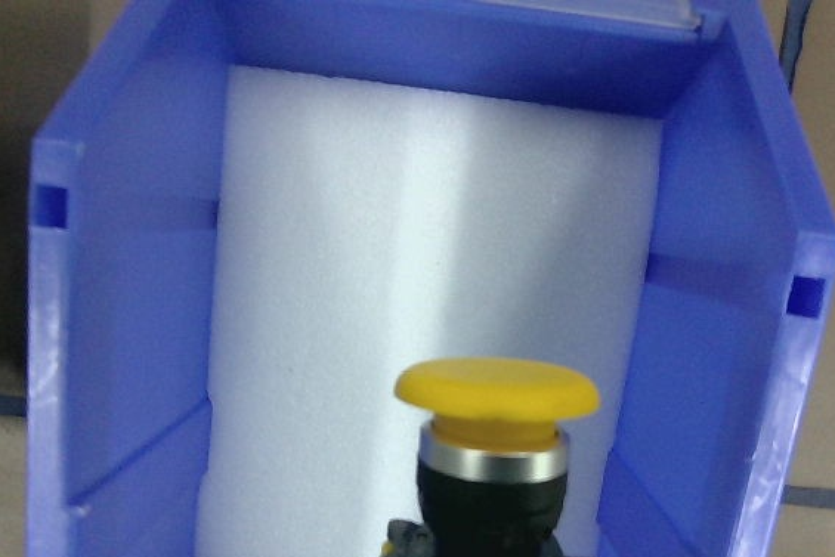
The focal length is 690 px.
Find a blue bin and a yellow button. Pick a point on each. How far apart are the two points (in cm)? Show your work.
Blue bin: at (126, 151), depth ≈ 19.2 cm
Yellow button: at (491, 402), depth ≈ 13.3 cm
Gap across the image ≈ 11.7 cm
Depth gap = 19.2 − 13.3 = 5.9 cm
Straight-line distance = √(gap across the image² + depth gap²) = √(11.7² + 5.9²) = 13.1 cm
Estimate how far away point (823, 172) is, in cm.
29.9
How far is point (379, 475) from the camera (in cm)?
29.4
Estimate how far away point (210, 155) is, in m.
0.26
